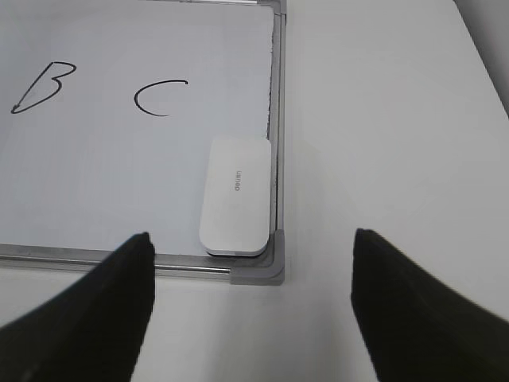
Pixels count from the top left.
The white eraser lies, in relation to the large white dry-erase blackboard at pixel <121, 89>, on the right side of it in the image.
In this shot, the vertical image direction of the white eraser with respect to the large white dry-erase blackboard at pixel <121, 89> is down.
